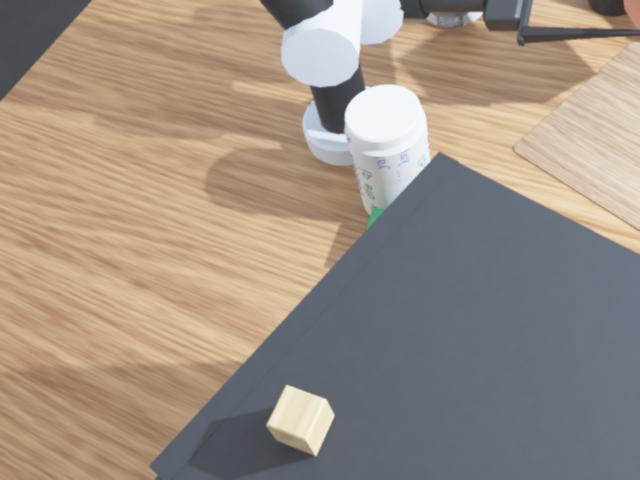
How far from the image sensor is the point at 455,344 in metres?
0.448

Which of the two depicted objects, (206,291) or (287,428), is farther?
(206,291)

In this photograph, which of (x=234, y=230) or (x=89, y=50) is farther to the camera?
(x=89, y=50)

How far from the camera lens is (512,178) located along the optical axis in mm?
892

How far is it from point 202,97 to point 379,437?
74.1cm

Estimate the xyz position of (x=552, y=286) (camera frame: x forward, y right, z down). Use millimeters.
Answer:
(456, 136, 27)

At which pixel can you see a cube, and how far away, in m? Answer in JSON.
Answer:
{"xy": [300, 420], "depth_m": 0.415}

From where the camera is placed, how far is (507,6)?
810 millimetres

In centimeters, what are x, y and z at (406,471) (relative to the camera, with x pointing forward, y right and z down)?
(41.4, 4.6, 12.3)

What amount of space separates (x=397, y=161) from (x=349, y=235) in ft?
0.444

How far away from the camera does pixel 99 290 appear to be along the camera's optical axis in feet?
3.032

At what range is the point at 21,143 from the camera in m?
1.098

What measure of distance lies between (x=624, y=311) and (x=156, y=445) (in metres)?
0.522

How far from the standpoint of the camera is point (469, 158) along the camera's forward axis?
3.021 ft

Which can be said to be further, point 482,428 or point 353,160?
point 353,160

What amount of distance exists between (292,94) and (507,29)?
1.049 ft

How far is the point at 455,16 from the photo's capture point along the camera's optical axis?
102.5cm

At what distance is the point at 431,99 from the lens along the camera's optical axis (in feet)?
3.232
